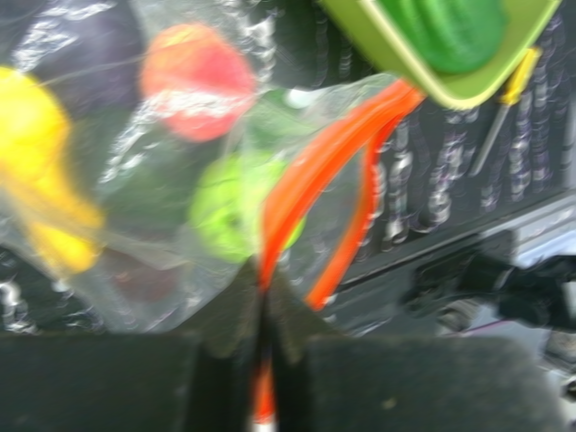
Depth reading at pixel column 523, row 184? ~0.571 metres
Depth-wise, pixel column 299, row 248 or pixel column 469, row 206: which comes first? Pixel column 299, row 248
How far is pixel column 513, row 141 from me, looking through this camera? ~0.532 metres
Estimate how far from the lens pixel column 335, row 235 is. ~0.414 metres
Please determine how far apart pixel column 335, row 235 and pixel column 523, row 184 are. ~0.333 metres
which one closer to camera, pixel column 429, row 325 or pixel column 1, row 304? Pixel column 1, row 304
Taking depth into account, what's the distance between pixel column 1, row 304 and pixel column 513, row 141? ~0.592 metres
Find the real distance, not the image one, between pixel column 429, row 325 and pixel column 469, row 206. ~0.168 metres
